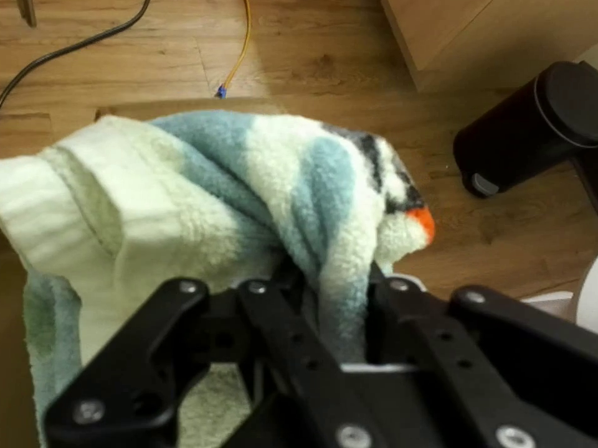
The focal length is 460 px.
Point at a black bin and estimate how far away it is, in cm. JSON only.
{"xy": [557, 119], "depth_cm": 97.3}
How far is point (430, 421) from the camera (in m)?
0.086
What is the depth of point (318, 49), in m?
1.194
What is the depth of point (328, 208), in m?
0.140
